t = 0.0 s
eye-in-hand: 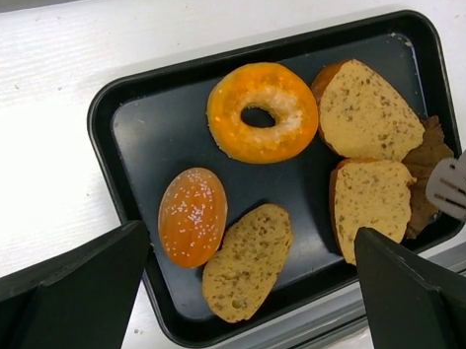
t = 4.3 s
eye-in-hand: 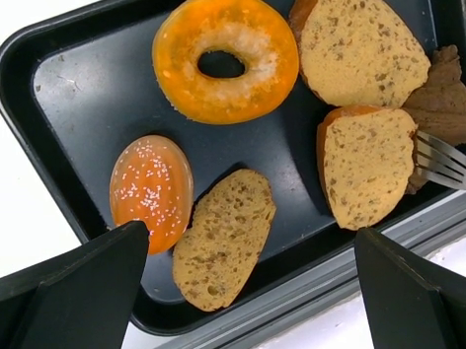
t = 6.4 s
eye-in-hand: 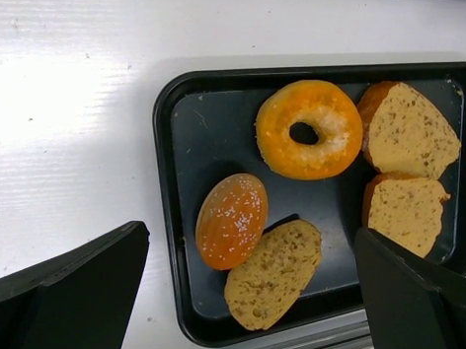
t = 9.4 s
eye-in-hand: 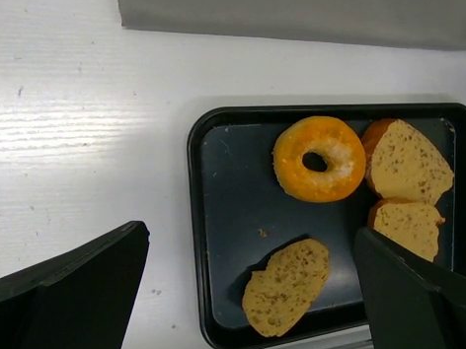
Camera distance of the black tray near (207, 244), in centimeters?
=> It's roughly 38.1 cm from the lens.
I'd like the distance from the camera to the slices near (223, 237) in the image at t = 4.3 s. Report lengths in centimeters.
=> About 29.2 cm from the camera.
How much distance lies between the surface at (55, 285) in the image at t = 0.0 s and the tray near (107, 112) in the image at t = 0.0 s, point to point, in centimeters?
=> About 25.2 cm apart.
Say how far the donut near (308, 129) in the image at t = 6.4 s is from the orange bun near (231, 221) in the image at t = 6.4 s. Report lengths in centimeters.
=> Just about 11.5 cm.
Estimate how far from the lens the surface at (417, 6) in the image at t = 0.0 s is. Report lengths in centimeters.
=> It's 39.0 cm away.
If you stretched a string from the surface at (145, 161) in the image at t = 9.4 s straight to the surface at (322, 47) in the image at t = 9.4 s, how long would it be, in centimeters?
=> 21.2 cm
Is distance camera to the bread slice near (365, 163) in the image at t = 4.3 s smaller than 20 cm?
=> No
